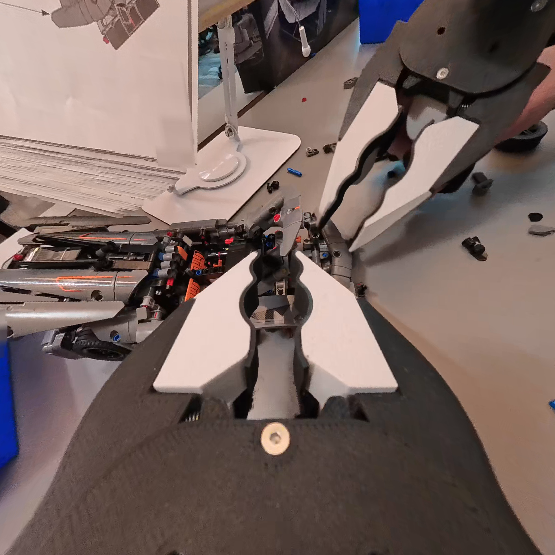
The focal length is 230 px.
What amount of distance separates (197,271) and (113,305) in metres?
0.07

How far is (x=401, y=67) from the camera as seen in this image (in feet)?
0.49

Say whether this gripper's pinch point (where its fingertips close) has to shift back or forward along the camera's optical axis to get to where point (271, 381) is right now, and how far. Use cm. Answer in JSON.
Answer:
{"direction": "forward", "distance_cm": 3.1}

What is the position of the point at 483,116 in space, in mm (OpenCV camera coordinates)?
(118, -92, 133)

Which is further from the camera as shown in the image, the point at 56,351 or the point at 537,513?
the point at 56,351

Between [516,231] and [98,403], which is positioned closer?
[98,403]

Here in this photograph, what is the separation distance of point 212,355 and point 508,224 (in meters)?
0.27

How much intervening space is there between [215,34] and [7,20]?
169.5cm

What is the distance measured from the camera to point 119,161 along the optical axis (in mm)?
163

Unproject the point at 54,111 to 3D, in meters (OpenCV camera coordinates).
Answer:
(-0.141, -0.105, 0.147)

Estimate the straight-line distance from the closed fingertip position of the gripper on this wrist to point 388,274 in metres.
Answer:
0.12

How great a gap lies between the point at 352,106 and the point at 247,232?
0.386ft

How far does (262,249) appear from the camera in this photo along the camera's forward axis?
190 millimetres

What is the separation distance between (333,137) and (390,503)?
39.0 centimetres

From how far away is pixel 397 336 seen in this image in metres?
0.08

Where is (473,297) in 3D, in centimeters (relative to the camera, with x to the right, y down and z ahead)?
(15.4, 1.5, 18.3)

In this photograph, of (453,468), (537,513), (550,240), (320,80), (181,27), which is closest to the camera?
(453,468)

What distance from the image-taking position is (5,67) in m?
0.14

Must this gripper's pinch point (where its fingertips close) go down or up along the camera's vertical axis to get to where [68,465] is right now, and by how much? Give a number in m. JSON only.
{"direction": "down", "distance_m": 0.055}

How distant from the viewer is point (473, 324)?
172 millimetres

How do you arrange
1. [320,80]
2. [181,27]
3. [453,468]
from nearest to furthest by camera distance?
[453,468] < [181,27] < [320,80]

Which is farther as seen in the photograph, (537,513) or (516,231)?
(516,231)

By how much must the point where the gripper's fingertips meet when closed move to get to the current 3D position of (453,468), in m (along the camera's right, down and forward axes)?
(0.036, 0.055, -0.103)

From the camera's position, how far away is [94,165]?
0.16 meters

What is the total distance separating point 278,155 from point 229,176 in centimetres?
7.8

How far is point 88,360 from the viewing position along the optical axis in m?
0.23

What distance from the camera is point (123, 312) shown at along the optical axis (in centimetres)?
18.4
